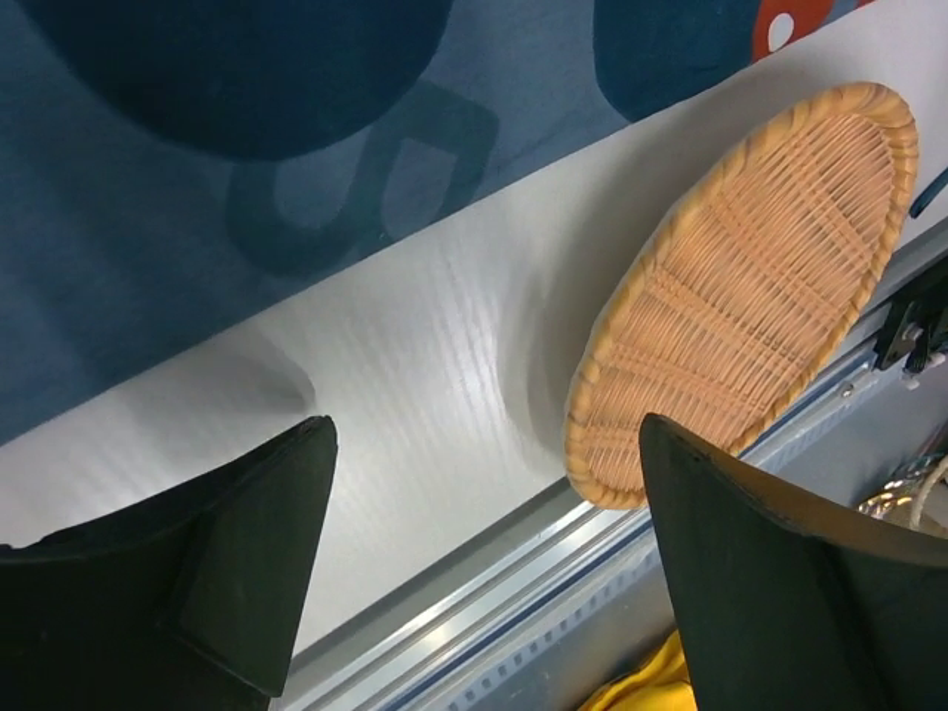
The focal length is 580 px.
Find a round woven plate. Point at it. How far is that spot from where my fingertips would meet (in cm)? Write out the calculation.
Where the fingertips would meet: pixel (485, 431), depth: about 14.9 cm
Round woven plate: pixel (762, 267), depth: about 22.5 cm
Ahead = object depth - fingertip depth = 22.5 - 14.9 = 7.6 cm
Right of the fingertips: about 10.9 cm
Down from the fingertips: about -5.4 cm
Total distance = sqrt(ahead^2 + right^2 + down^2) = sqrt(7.6^2 + 10.9^2 + (-5.4)^2) = 14.3 cm
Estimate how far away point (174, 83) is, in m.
0.09
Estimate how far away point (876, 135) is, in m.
0.20
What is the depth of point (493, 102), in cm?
12.7
